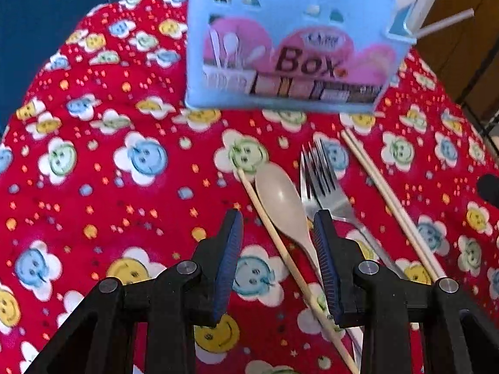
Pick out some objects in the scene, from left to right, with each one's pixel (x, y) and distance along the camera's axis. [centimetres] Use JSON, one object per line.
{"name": "beige spoon", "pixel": [278, 196], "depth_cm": 18.0}
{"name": "silver fork", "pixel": [310, 205], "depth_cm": 18.9}
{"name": "silver fork", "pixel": [329, 193], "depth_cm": 19.8}
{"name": "wooden chopstick", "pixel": [428, 258], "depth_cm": 17.4}

